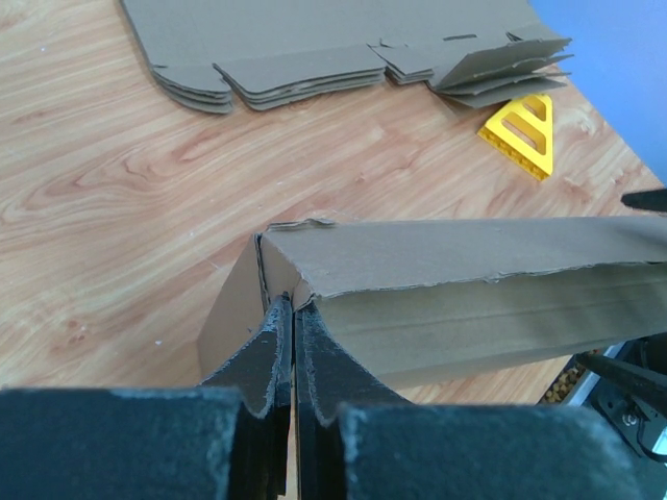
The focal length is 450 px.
<question>what is distance of the spot at pixel (27, 332) to the camera</question>
<answer>roughly 0.280 m</answer>
<question>Find the depth of the spot at pixel (573, 294).</question>
<answer>roughly 0.226 m</answer>
<question>Distance of the spot at pixel (666, 234) relative to the spot at pixel (268, 269)?</question>
<answer>roughly 0.211 m</answer>
<question>I want to know how far the spot at pixel (133, 181) is from the spot at pixel (507, 391).</question>
<answer>roughly 0.367 m</answer>
<question>As seen in the photo, which lies farther from the camera: the spot at pixel (666, 234) or the spot at pixel (41, 96)?</question>
<answer>the spot at pixel (41, 96)</answer>
<question>Which is the far one, the spot at pixel (268, 269) or the spot at pixel (507, 391)?</question>
<answer>the spot at pixel (507, 391)</answer>
